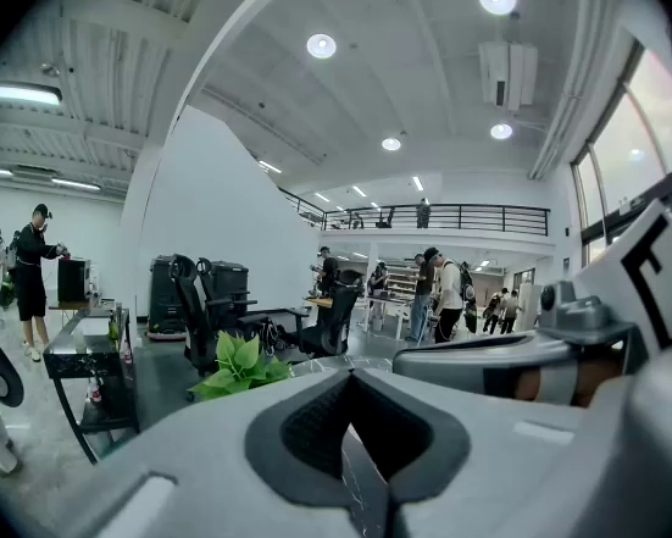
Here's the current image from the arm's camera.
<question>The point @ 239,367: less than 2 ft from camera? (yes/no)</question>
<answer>yes</answer>
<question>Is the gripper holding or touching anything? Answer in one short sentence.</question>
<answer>The gripper does not appear to be holding anything.</answer>
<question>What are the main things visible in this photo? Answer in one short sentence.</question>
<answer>The photo shows people, office chairs, a black side table, green leaves, a balcony with a railing, ceiling lights, large windows and part of a gripper.</answer>
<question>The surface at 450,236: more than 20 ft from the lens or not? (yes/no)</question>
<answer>no</answer>
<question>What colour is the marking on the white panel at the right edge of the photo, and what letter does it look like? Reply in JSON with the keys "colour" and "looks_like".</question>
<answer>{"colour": "black", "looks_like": "F"}</answer>
